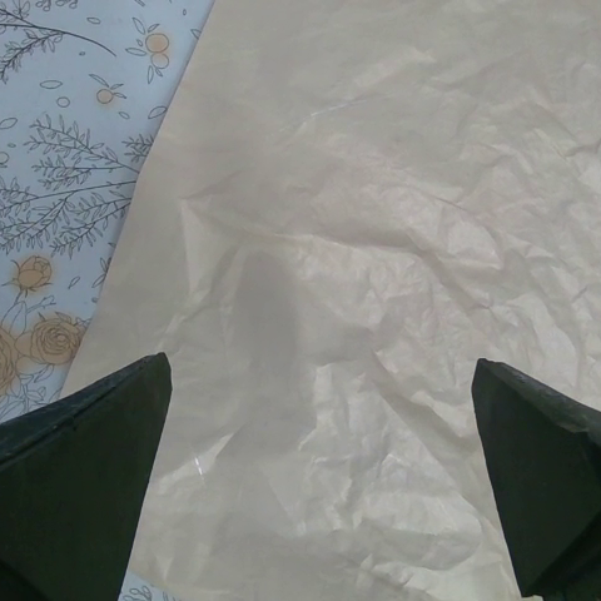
Along the tool axis, the paper at <531, 184> sits beyond the tool tip by 195 millimetres.
Compared with the fingertips, the paper at <531, 184> sits off to the side by 129 millimetres right.
